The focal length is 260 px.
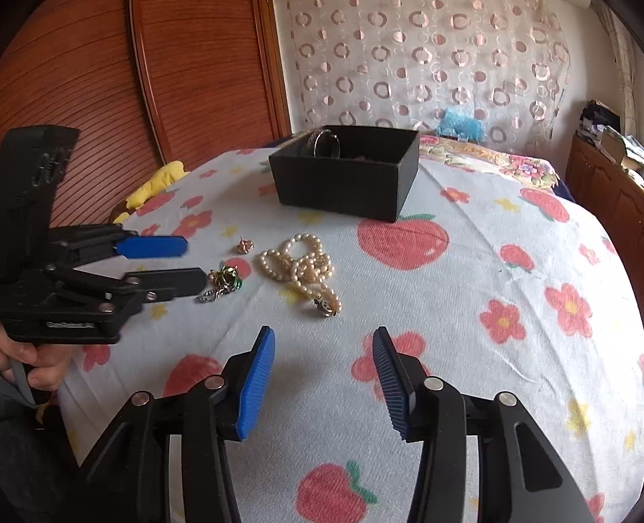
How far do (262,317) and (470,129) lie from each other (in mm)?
2055

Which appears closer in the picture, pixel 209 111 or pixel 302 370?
pixel 302 370

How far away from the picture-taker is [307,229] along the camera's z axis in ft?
0.762

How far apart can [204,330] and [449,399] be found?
156 mm

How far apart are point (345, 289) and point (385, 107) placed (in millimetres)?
2107

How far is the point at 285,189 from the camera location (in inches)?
10.04

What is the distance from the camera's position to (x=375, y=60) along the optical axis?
1.537 metres

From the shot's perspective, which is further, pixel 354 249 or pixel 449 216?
pixel 449 216

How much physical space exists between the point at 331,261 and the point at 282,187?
0.105 meters

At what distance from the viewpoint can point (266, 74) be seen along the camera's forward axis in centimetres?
108.7

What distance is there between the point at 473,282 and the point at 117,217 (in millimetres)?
746

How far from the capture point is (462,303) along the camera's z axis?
15.2cm

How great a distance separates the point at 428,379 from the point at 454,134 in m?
2.050

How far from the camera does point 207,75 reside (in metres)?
0.806

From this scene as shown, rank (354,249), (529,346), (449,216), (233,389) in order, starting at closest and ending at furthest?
1. (233,389)
2. (529,346)
3. (354,249)
4. (449,216)

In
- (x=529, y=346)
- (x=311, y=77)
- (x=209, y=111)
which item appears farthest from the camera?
(x=311, y=77)

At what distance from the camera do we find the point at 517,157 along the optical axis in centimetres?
97.8

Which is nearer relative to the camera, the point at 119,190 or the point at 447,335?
the point at 447,335

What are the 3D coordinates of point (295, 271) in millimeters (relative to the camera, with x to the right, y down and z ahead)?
(-19, 7, 181)

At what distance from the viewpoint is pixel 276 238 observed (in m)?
0.228

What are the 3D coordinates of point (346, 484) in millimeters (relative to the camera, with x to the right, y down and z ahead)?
(11, 102, 85)

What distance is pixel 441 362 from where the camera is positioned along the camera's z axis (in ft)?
0.412

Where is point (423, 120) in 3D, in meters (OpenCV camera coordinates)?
(0.803, -1.130, 1.726)
